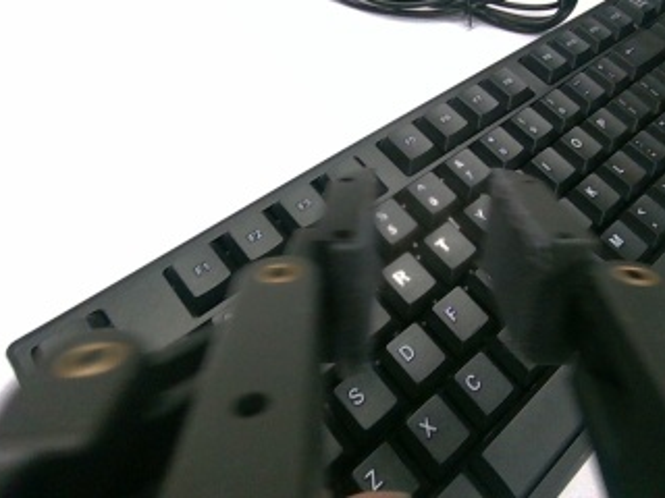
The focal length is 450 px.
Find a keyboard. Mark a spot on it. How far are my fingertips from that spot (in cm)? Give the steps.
Where the fingertips would meet: at (421, 229), depth ≈ 10.8 cm
Keyboard: at (639, 108), depth ≈ 19.3 cm
Ahead = object depth - fingertip depth = 19.3 - 10.8 = 8.5 cm
Right of the fingertips ≈ 9.7 cm
Down from the fingertips ≈ -5.6 cm
Straight-line distance = √(ahead² + right² + down²) = √(8.5² + 9.7² + (-5.6)²) = 14.1 cm
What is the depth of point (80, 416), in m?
0.05
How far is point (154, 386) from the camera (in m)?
0.07
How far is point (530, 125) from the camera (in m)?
0.18
